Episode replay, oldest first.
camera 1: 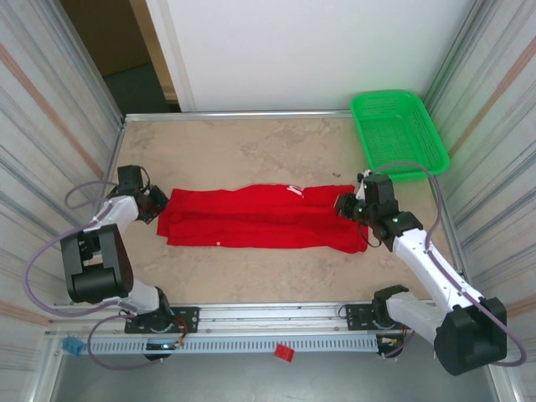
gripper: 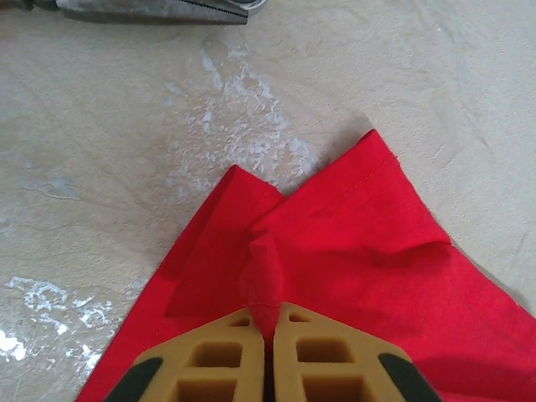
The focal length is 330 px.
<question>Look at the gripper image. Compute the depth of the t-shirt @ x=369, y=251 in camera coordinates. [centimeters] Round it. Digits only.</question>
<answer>15</answer>
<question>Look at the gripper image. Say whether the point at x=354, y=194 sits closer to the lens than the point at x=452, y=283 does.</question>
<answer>yes</answer>
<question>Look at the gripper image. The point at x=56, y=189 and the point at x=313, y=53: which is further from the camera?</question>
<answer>point at x=313, y=53</answer>
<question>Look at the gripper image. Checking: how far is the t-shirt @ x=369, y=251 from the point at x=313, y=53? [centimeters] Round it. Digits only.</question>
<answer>9</answer>
